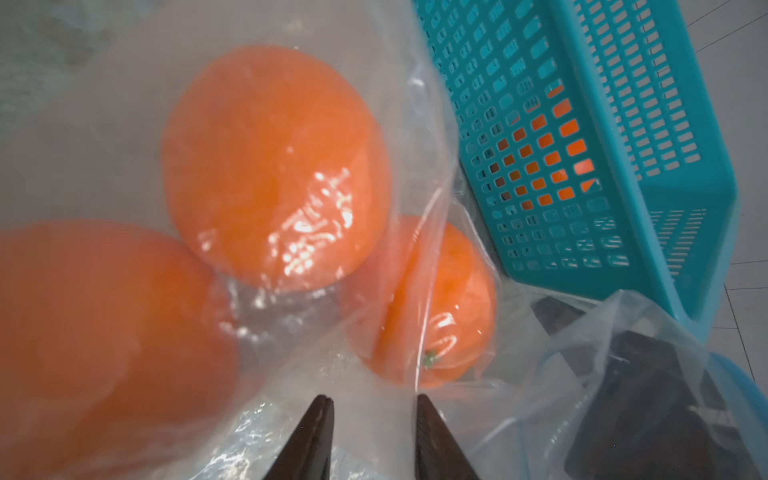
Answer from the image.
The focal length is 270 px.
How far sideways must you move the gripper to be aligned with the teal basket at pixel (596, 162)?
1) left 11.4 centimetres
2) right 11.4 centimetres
2
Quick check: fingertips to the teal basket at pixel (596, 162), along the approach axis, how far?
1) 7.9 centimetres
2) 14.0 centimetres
1
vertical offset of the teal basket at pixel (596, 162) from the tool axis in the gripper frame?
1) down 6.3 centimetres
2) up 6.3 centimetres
2
